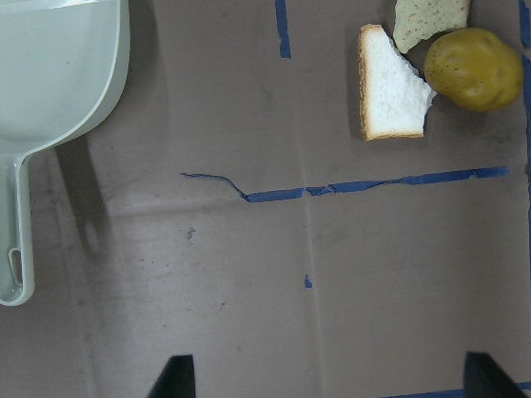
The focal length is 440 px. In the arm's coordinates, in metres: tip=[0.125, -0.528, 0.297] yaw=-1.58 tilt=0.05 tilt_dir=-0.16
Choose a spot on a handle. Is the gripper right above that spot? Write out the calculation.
Handle: at (9, 172)
Going straight down, the gripper lands at: (305, 242)
Offset right in the image ~ -0.262 m
Offset up in the image ~ 0.078 m
Image right, in the arm's axes = (cos(yaw), sin(yaw)) = (cos(-1.58), sin(-1.58)) = (-0.009, -1.000)
Image up, in the arm's axes = (-sin(yaw), cos(yaw)) = (1.000, -0.009)
Move = offset right * image right + offset up * image up = -0.262 * (-0.009, -1.000) + 0.078 * (1.000, -0.009) = (0.080, 0.261) m
New position = tip + move = (0.125, -0.528) + (0.080, 0.261) = (0.205, -0.267) m
Length of the move = sqrt(0.080**2 + 0.261**2) = 0.273 m
Lined up (within 0.02 m)? 0.273 >= 0.02, so no
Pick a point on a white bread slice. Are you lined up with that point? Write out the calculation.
White bread slice: at (395, 96)
Going straight down, the gripper lands at: (305, 242)
Offset right in the image ~ 0.089 m
Offset up in the image ~ 0.143 m
Image right, in the arm's axes = (cos(yaw), sin(yaw)) = (cos(-1.58), sin(-1.58)) = (-0.009, -1.000)
Image up, in the arm's axes = (-sin(yaw), cos(yaw)) = (1.000, -0.009)
Move = offset right * image right + offset up * image up = 0.089 * (-0.009, -1.000) + 0.143 * (1.000, -0.009) = (0.142, -0.090) m
New position = tip + move = (0.125, -0.528) + (0.142, -0.090) = (0.267, -0.618) m
Length of the move = sqrt(0.142**2 + (-0.090)**2) = 0.168 m
Lined up (within 0.02 m)? 0.168 >= 0.02, so no
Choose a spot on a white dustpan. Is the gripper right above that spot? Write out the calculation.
White dustpan: at (59, 33)
Going straight down, the gripper lands at: (305, 242)
Offset right in the image ~ -0.237 m
Offset up in the image ~ 0.214 m
Image right, in the arm's axes = (cos(yaw), sin(yaw)) = (cos(-1.58), sin(-1.58)) = (-0.009, -1.000)
Image up, in the arm's axes = (-sin(yaw), cos(yaw)) = (1.000, -0.009)
Move = offset right * image right + offset up * image up = -0.237 * (-0.009, -1.000) + 0.214 * (1.000, -0.009) = (0.216, 0.235) m
New position = tip + move = (0.125, -0.528) + (0.216, 0.235) = (0.341, -0.293) m
Length of the move = sqrt(0.216**2 + 0.235**2) = 0.319 m
Lined up (within 0.02 m)? 0.319 >= 0.02, so no
